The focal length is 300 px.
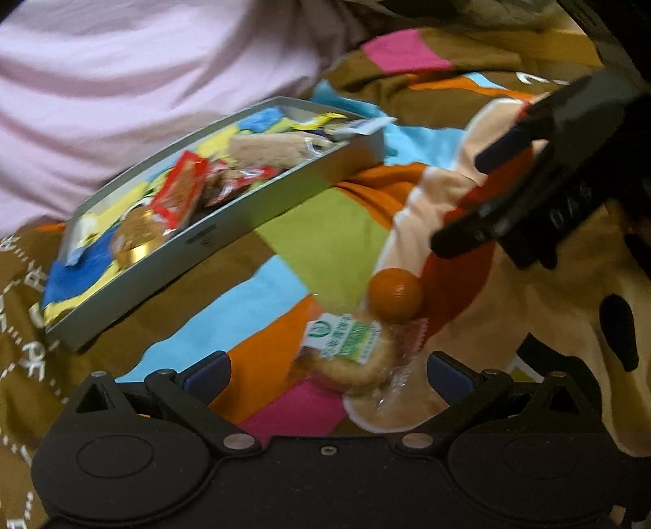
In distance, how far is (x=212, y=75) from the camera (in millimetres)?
364

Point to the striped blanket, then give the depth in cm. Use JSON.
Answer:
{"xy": [337, 241], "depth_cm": 22.3}

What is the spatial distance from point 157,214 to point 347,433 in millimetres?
254

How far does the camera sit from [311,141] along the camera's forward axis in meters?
0.22

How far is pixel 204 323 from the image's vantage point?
19.4 centimetres

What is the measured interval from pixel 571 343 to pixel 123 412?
0.641ft

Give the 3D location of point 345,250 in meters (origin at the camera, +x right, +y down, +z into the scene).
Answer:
(0.012, -0.023, 0.219)

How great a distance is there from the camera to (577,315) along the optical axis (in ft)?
0.43

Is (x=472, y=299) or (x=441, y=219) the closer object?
(x=472, y=299)

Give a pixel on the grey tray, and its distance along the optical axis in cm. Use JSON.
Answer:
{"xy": [227, 241], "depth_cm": 22.7}

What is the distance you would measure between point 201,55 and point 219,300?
0.39 m

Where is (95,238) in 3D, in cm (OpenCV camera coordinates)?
(-29.7, -5.5, 30.1)

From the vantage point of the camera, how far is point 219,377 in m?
0.12

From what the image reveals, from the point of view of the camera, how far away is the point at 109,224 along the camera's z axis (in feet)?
1.03

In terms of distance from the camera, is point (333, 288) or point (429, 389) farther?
point (333, 288)

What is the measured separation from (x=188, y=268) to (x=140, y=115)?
28.3cm

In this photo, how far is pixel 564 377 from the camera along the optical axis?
7.7 centimetres

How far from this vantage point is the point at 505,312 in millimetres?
163

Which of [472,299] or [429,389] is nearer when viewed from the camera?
[429,389]
